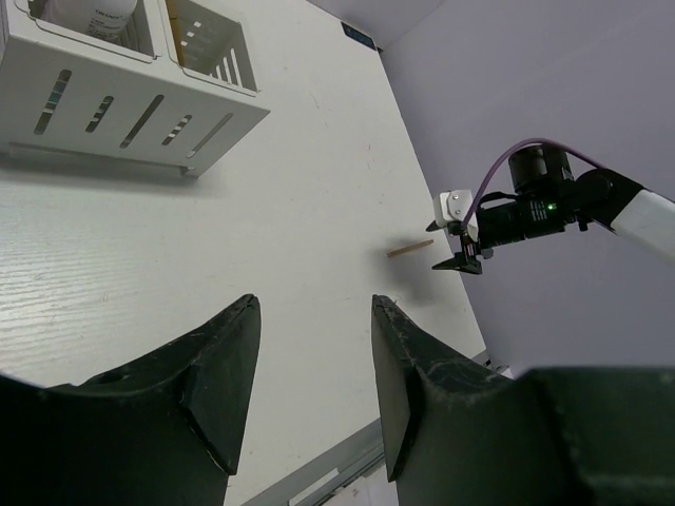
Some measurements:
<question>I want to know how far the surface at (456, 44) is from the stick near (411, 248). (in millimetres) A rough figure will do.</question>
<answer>461 millimeters.</answer>
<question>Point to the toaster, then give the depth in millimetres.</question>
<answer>Not in the image.</answer>
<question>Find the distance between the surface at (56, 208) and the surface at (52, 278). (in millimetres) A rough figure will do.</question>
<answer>61 millimeters.</answer>
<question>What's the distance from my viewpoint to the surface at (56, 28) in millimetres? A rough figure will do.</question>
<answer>247 millimeters.</answer>
